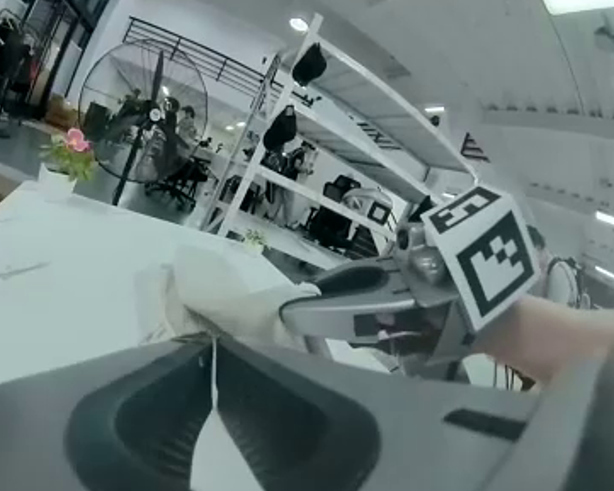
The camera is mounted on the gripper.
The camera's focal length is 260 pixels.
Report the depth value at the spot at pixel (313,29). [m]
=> 1.228m
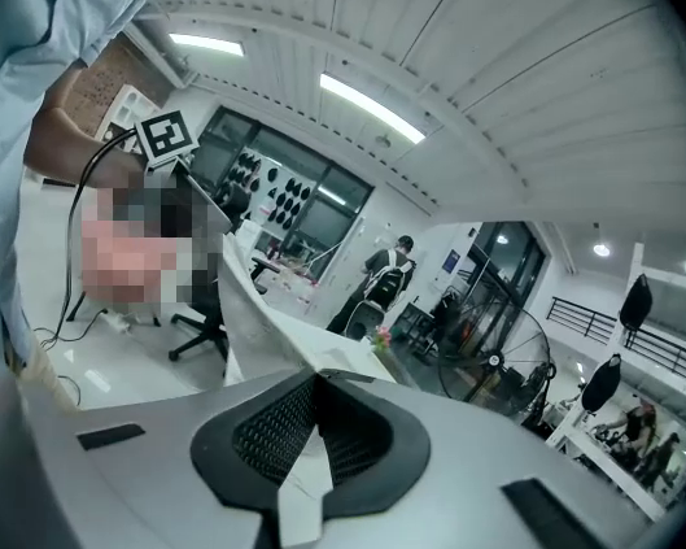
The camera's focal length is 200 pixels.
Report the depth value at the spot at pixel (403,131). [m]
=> 1.715m
